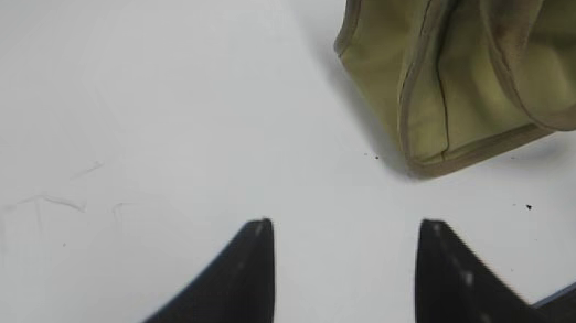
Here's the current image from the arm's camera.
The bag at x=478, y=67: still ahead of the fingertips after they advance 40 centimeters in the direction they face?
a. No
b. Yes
a
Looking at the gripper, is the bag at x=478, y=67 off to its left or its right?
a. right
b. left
a
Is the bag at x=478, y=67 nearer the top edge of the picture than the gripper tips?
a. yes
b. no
a
